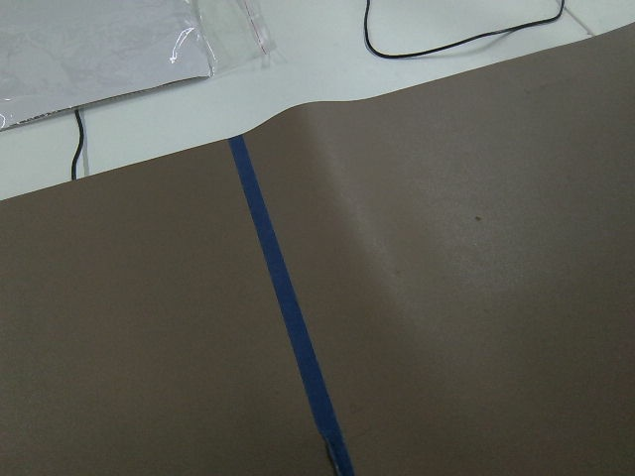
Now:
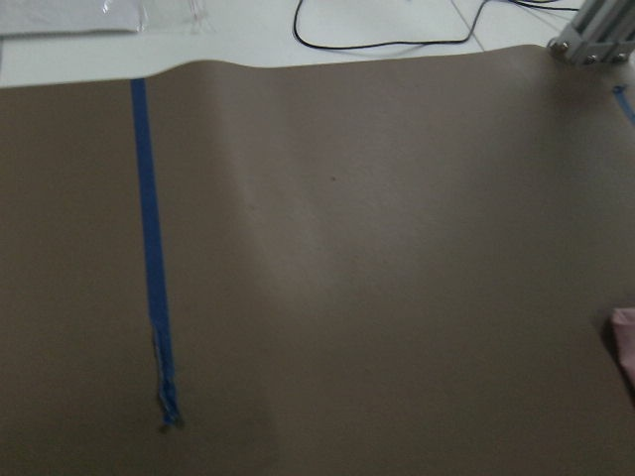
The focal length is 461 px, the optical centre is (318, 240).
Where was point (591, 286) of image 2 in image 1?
out of view
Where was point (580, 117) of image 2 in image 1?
out of view
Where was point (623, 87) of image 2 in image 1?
out of view
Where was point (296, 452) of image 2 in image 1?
out of view
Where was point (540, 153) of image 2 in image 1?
out of view
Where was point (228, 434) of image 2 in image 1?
out of view
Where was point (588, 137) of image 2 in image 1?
out of view
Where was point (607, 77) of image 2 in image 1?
out of view
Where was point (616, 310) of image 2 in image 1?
out of view
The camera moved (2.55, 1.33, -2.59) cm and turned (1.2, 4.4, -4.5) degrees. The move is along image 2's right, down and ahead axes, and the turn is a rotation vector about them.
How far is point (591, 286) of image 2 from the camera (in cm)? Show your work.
In image 1: out of view, so can't triangulate
Estimated depth ~ 28.6 cm
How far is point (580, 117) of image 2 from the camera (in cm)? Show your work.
In image 1: out of view, so can't triangulate
Estimated depth ~ 36.5 cm
